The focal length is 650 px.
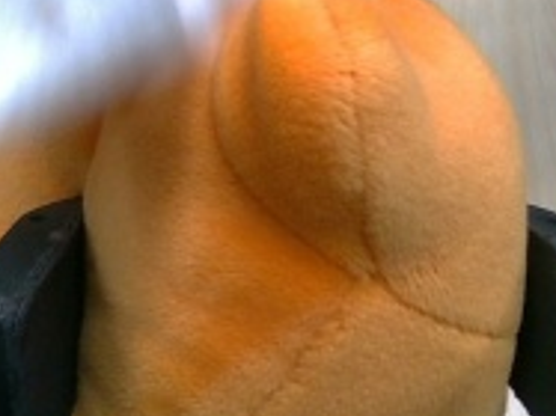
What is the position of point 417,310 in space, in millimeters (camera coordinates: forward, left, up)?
(72, -15, -11)

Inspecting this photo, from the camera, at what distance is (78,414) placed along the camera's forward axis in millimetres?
80

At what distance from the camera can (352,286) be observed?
0.071m

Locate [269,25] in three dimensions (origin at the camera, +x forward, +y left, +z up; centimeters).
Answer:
(6.9, 0.1, 2.0)

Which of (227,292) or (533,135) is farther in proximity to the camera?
(533,135)

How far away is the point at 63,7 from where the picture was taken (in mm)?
68

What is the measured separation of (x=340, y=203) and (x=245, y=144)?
0.012m

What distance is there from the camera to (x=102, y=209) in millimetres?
81

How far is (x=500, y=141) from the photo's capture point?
77 mm

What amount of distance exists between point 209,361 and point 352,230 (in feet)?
0.071

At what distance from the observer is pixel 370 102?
67mm

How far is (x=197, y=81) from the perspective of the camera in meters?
0.074

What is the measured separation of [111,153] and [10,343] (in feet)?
0.088

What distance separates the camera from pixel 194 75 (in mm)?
74

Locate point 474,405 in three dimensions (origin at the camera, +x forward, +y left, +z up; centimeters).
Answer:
(7.8, -2.3, -2.3)

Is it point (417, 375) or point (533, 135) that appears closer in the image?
point (417, 375)

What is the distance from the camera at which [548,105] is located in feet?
0.818

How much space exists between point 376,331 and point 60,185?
0.051 m

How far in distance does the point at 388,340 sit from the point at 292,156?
0.074ft

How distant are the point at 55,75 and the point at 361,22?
0.034 meters
